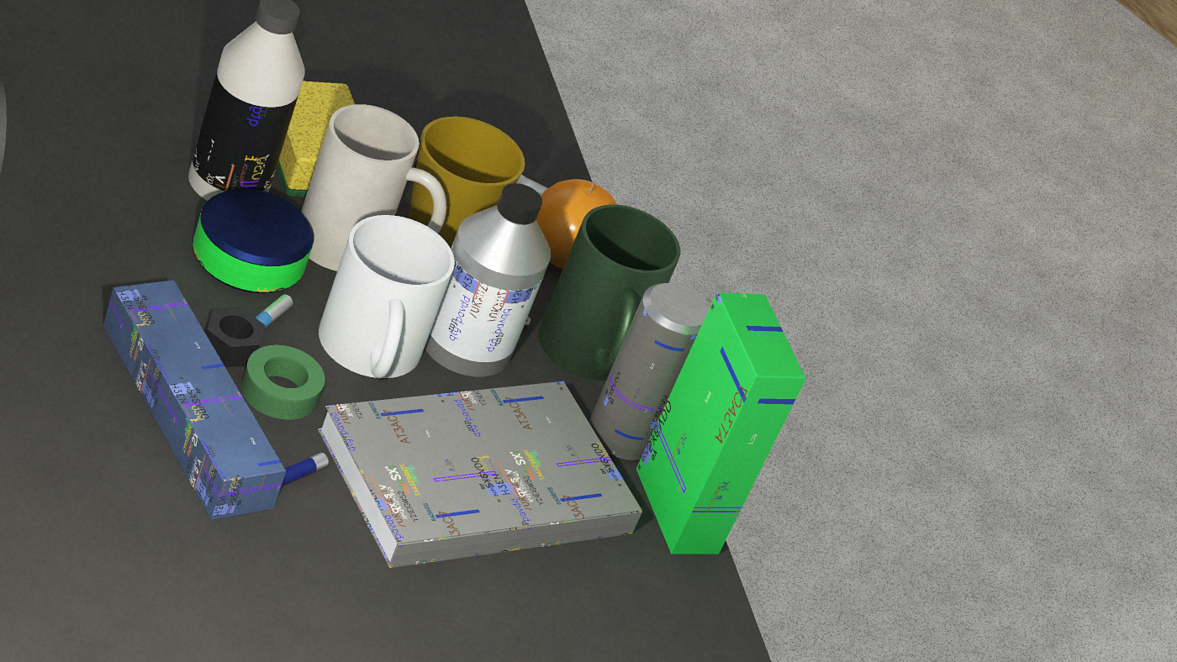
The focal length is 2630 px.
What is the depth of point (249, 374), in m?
1.83
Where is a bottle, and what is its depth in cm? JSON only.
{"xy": [250, 105], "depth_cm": 192.9}
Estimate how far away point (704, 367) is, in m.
1.82
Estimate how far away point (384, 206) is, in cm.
194.4
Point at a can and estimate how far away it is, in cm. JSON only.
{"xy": [647, 368], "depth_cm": 185.7}
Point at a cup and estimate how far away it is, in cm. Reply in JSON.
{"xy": [464, 170], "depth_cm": 204.7}
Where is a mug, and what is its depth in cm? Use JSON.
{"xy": [362, 177], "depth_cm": 191.9}
